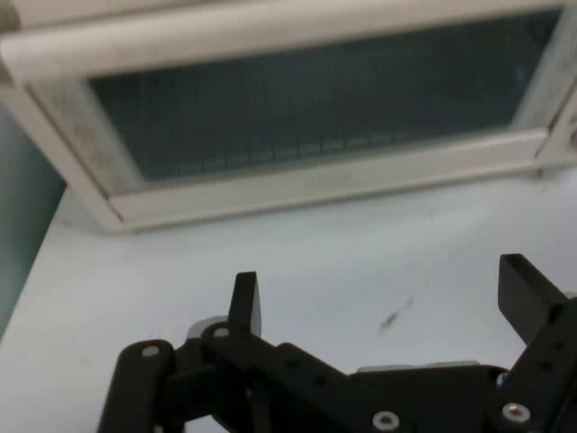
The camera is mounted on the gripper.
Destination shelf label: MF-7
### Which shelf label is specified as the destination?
The destination shelf label is MF-7.

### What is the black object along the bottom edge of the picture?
It is a black robotic gripper with two fingers.

### What's the z-distance of point (503, 94) from the camera?
Roughly 0.415 meters from the viewpoint.

### Checking: how far is point (442, 244) from my camera right now?
0.479 meters, roughly.

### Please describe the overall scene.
A pale appliance resembling a toaster oven, with a dark glass front, rests on a white surface. A black gripper with visible screws reaches in from below. The surface has a small dark mark, and part of the view is blurry.

### Does the gap between the lens and the white toaster oven at (315, 118) exceed 0.2 meters?
yes

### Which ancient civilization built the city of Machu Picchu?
Machu Picchu was built by the Inca civilization in the fifteenth century.

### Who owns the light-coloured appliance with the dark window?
The photo cannot show that.

### How far is point (337, 174) from me, looking through this camera?
0.471 meters.

